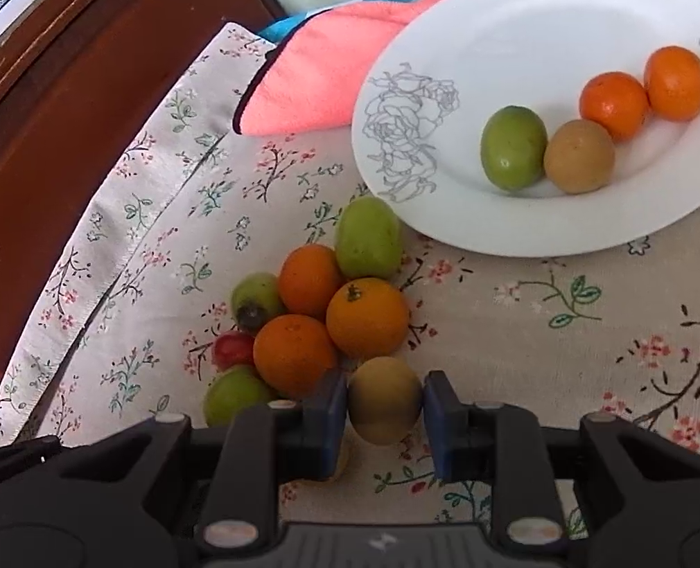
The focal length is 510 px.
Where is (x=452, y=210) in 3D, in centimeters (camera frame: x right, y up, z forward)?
(4.1, 3.0, 20.6)

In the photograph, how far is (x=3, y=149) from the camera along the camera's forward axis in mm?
310

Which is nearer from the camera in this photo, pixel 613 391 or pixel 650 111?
pixel 613 391

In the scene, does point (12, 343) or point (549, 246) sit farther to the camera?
point (12, 343)

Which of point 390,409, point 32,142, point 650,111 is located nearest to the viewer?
point 390,409

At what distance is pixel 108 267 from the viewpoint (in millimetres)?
349

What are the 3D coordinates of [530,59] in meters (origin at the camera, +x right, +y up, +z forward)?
(0.093, 0.117, 0.238)

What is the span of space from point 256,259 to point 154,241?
0.380ft

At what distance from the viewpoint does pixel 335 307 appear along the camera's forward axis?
0.640 ft

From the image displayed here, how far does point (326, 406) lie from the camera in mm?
109

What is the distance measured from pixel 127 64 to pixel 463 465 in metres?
0.409

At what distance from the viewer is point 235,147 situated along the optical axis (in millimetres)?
365

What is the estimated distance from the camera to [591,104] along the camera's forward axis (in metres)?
0.180

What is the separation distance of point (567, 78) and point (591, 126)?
2.57 inches

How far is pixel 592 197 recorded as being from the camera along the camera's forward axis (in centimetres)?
17.9

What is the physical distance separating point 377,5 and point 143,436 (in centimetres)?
35.0

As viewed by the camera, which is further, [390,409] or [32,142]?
[32,142]

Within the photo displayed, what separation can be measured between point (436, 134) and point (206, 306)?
150mm

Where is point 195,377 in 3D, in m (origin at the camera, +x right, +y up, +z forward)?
(-0.078, -0.048, 0.250)

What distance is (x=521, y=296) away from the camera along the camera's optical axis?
0.595ft

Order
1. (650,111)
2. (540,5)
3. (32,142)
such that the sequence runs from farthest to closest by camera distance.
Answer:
1. (32,142)
2. (540,5)
3. (650,111)

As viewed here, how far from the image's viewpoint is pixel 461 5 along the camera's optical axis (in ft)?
0.889

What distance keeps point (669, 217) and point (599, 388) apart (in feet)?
0.217
